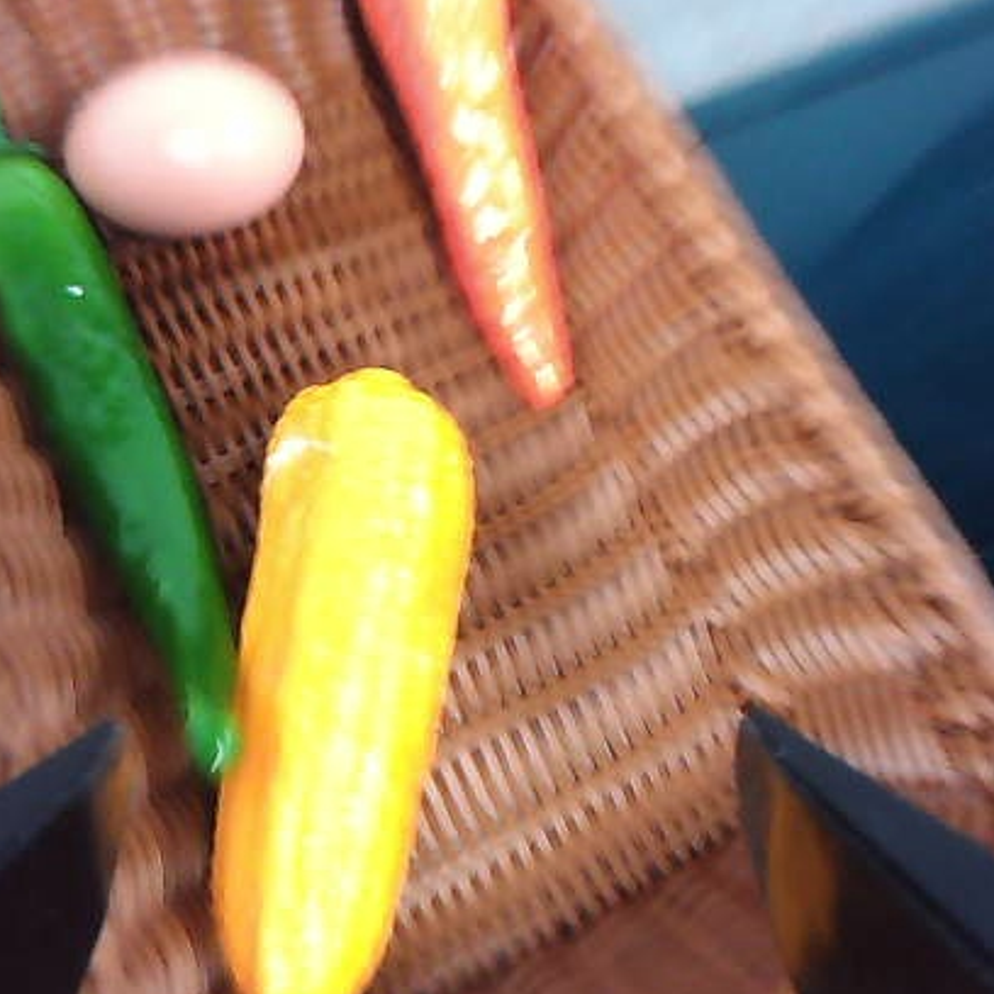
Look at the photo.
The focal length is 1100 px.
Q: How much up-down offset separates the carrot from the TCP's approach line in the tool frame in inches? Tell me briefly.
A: Jog 2.1 in up.
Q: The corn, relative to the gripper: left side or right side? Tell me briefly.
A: From what I can see, left.
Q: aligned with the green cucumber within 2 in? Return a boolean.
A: False
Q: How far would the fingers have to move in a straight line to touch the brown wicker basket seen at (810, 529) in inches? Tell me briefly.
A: approx 6.1 in
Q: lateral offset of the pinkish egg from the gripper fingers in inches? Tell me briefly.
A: 2.4 in to the left or so.
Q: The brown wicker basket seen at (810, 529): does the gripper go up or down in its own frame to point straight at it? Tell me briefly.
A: Shift down.
